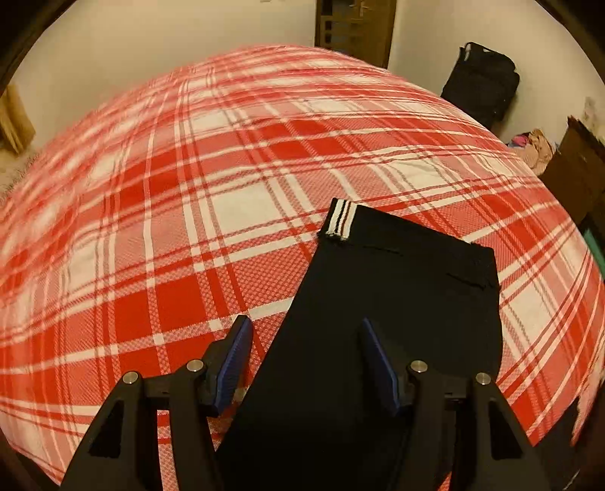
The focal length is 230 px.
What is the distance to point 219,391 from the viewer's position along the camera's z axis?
6.5 cm

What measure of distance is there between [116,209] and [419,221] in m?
0.29

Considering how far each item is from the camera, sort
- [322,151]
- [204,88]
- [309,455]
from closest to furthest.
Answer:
[309,455]
[322,151]
[204,88]

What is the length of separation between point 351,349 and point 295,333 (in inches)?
1.30

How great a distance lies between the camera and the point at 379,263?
0.15 meters

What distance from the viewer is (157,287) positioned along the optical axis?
14.0cm

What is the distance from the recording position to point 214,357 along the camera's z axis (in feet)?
0.27

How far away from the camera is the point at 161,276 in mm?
144

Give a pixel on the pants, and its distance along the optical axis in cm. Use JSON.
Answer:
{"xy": [397, 302], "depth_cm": 13.7}

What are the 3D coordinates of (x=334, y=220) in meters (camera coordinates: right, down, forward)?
(0.021, -0.028, 0.167)

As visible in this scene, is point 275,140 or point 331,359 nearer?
point 331,359

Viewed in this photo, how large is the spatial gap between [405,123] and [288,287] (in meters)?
0.30

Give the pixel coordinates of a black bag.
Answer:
[480,83]

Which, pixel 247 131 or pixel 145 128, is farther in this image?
pixel 145 128

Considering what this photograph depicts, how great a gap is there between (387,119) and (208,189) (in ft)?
0.85

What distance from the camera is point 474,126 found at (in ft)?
1.06

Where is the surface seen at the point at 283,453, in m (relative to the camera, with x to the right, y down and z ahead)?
(-0.011, 0.097, 0.087)

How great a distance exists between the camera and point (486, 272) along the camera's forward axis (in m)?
0.15

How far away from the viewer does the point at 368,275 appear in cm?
14.7

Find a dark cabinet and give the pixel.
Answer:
(574,166)
